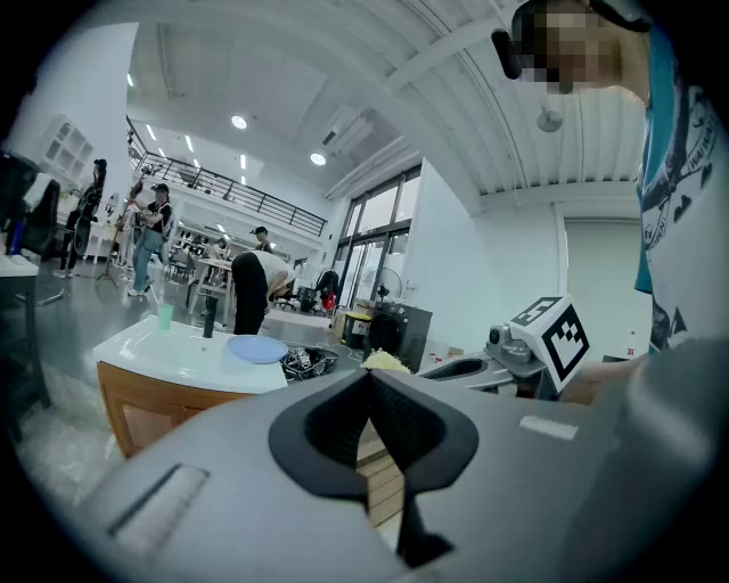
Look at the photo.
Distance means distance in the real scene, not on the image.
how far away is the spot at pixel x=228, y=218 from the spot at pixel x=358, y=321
4.94 metres
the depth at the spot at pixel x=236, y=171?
3.96 metres
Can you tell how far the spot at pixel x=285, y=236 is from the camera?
5.20 metres
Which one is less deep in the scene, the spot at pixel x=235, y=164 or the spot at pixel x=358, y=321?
the spot at pixel x=358, y=321
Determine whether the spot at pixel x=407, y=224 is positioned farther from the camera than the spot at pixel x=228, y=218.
no
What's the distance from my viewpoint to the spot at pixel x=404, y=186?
3.87 metres
